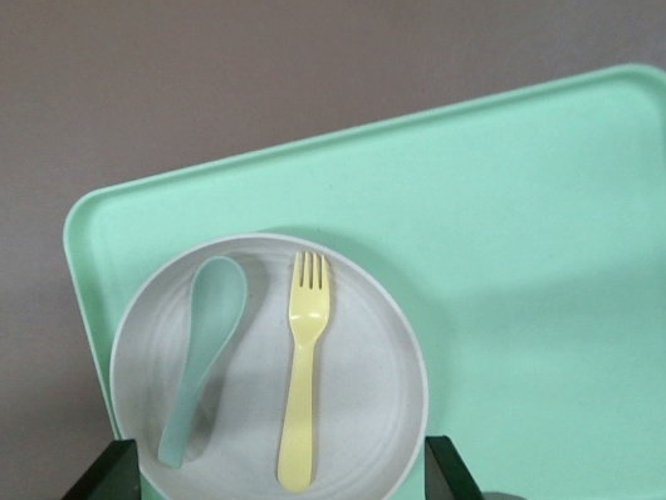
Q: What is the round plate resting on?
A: On the light-green tray
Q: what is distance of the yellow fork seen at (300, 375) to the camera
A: About 304 millimeters.
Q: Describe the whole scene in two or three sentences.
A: A light-green tray with rounded corners lies on a plain brownish-grey surface. On it is a round, pale grey plate holding a green spoon and a yellow fork. Dark gripper fingers show at the bottom edge of the photo.
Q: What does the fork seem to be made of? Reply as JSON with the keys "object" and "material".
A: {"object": "fork", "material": "plastic"}
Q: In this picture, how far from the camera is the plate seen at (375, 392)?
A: About 308 millimeters.
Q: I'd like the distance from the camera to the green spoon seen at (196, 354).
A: About 300 millimeters.
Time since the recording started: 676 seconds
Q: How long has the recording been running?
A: The recording has been running for 676 seconds.
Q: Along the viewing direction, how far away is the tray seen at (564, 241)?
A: About 289 millimeters.
